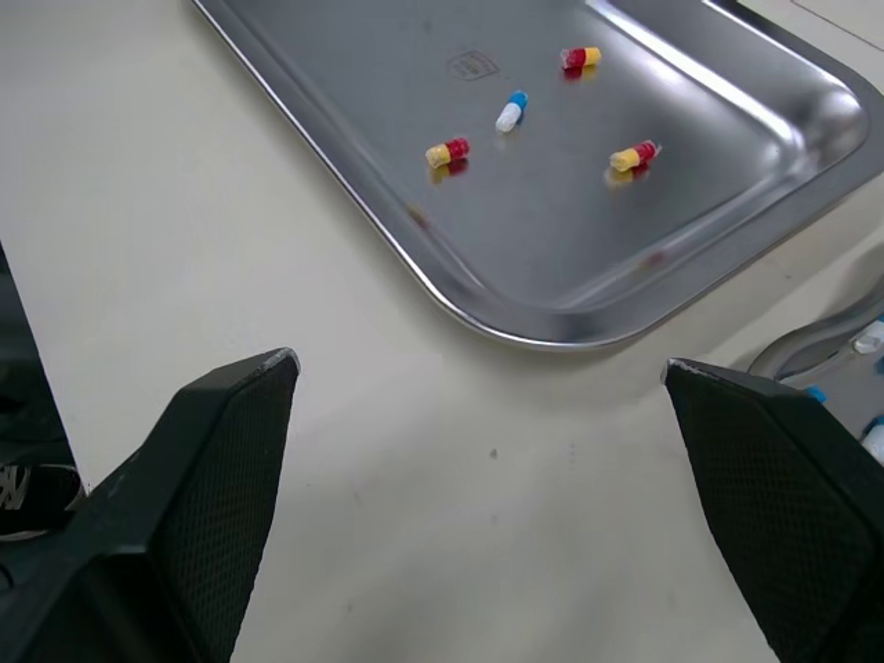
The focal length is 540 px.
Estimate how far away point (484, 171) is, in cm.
21.7
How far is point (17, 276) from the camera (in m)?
0.188
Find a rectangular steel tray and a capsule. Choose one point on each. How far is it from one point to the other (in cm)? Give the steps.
Rectangular steel tray: at (547, 254), depth ≈ 19.5 cm
Capsule: at (452, 151), depth ≈ 21.3 cm
Difference in the image plane ≈ 5.6 cm
Depth difference = 21.3 - 19.5 = 1.8 cm
Straight-line distance = √(difference in the image plane² + depth difference²) = √(5.6² + 1.8²) = 5.9 cm
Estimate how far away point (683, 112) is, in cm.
24.0
